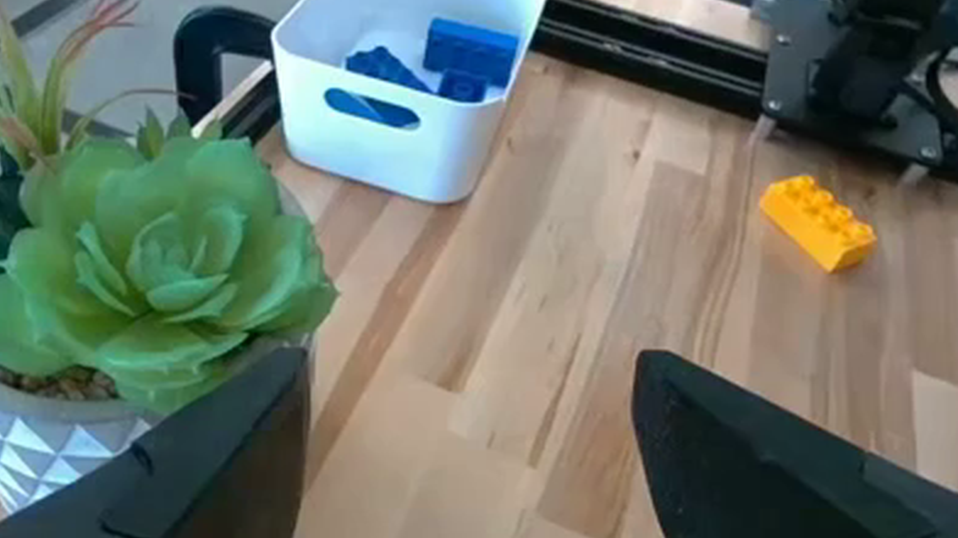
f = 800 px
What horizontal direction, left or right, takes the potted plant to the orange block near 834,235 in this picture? Right.
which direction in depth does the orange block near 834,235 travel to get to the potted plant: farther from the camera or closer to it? Closer.
